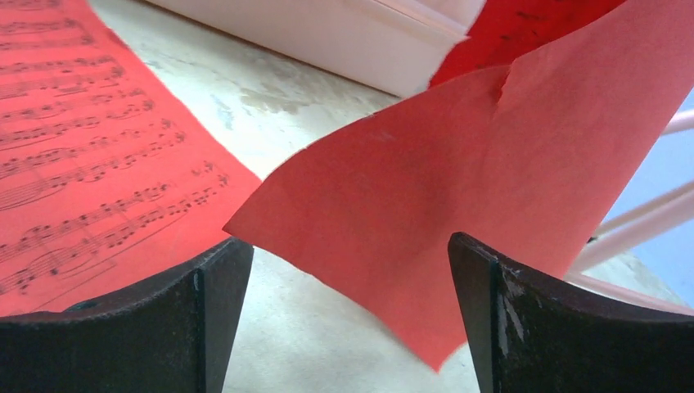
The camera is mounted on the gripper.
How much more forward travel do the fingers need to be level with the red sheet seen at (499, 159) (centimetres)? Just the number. 2.5
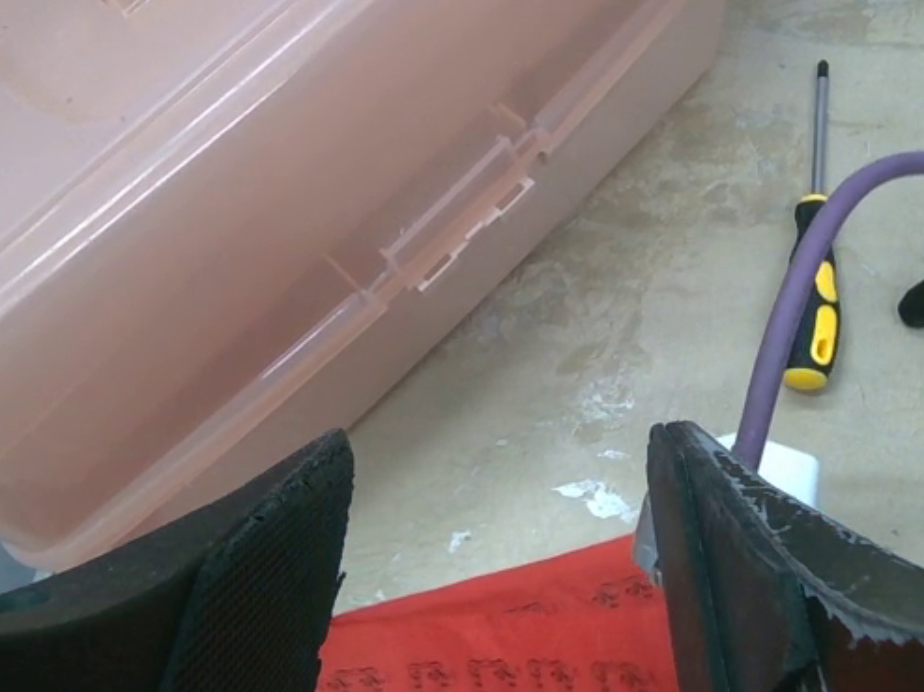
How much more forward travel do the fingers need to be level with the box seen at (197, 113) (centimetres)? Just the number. 13.3
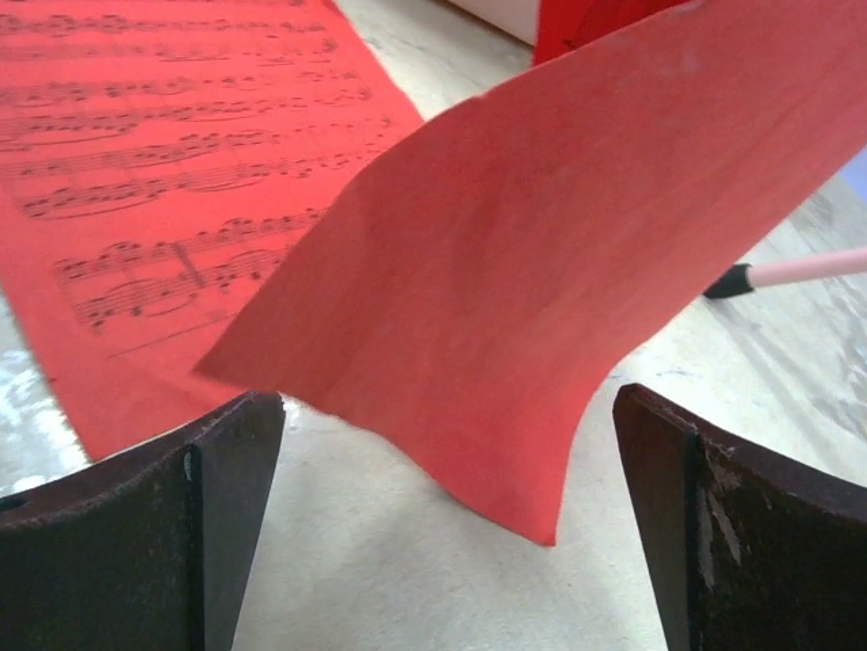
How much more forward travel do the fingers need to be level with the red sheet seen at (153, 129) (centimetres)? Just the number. 13.3
